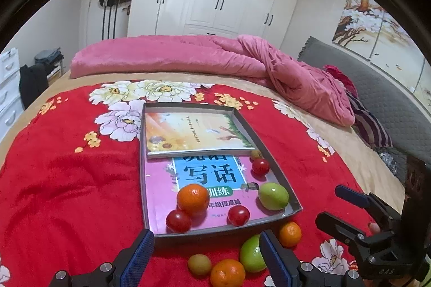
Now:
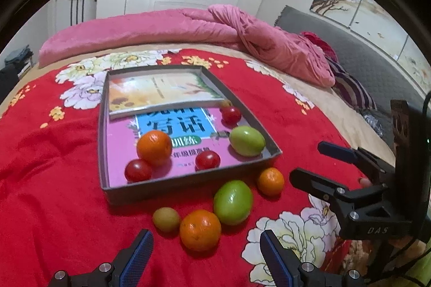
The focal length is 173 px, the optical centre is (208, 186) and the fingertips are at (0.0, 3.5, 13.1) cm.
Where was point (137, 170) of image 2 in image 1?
[179, 221]
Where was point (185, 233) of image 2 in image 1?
[216, 278]
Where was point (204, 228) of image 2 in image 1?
[232, 275]
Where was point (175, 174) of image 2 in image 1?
[210, 224]
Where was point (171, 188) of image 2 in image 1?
[206, 237]
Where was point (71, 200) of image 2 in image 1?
[111, 237]
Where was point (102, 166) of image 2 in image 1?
[145, 211]
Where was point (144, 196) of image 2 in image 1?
[181, 242]
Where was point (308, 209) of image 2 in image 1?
[319, 258]
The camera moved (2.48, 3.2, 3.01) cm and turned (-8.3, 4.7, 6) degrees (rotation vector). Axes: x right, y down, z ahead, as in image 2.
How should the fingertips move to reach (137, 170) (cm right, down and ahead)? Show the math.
Same point in image 1: (179, 221)
Lens distortion: too large to triangulate
Depth by eye ≈ 16.2 cm
Right of the camera ≈ -7.0 cm
Down from the camera ≈ -1.6 cm
Offset = (right, down, depth) - fingertips = (-7.0, -1.6, 16.2) - (0.0, 3.5, 13.1) = (-7.0, -5.1, 3.1) cm
Between the fingers? no
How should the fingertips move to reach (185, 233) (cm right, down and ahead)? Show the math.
Same point in image 1: (216, 278)
Lens distortion: too large to triangulate
Depth by eye ≈ 15.6 cm
Right of the camera = (x - centre x) × depth / focal length = (185 - 208) × 15.6 / 173 = -2.1 cm
Down from the camera = (y - centre y) × depth / focal length = (233 - 186) × 15.6 / 173 = 4.2 cm
Offset = (right, down, depth) - fingertips = (-2.1, 4.2, 15.6) - (0.0, 3.5, 13.1) = (-2.1, 0.7, 2.5) cm
Between the fingers? no
